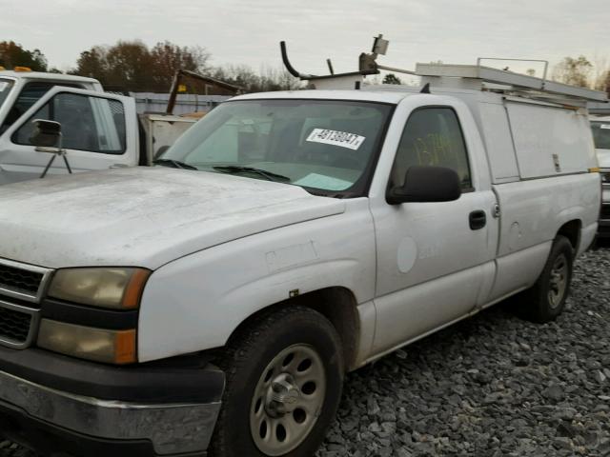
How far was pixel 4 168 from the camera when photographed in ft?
17.7

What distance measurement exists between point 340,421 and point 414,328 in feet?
2.22

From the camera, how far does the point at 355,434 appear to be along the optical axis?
3.31m

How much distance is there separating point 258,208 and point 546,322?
12.0 ft

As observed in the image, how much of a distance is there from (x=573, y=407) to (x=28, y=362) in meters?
3.12

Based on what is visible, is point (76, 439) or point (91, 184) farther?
point (91, 184)

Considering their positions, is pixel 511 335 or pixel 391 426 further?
pixel 511 335

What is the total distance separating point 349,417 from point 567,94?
3.76 m

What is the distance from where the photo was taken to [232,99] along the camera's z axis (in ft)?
14.6

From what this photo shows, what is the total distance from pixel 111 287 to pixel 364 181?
1.52 meters

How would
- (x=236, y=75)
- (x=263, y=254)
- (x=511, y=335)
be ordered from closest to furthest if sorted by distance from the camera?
(x=263, y=254) < (x=511, y=335) < (x=236, y=75)

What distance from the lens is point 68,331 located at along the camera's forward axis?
220 centimetres

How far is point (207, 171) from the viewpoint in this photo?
3564 mm

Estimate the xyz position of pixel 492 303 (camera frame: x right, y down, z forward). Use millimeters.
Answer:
(1372, 548, 4523)

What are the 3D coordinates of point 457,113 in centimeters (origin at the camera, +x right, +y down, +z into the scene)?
(100, -75, 405)

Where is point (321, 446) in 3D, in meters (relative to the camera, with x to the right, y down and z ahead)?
(0.09, 1.12, 3.19)

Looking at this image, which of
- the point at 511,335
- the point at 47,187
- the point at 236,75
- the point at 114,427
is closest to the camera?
the point at 114,427

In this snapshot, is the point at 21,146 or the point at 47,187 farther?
the point at 21,146

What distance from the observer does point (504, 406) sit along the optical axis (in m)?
3.76

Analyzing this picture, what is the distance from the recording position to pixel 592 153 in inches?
236

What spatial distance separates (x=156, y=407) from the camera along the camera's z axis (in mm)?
2188

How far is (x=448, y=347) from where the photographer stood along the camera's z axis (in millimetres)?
4645

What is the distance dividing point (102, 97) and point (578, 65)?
38672 millimetres
